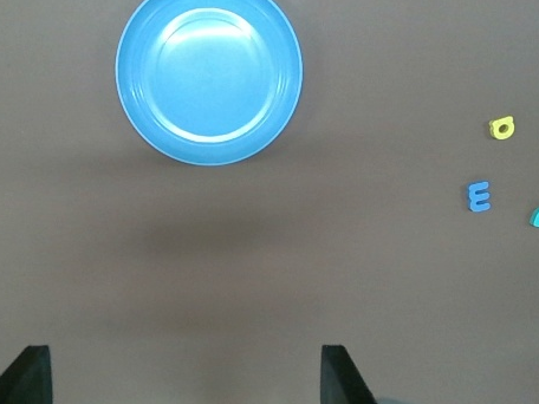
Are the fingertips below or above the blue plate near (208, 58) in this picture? Below
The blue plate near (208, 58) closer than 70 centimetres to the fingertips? Yes
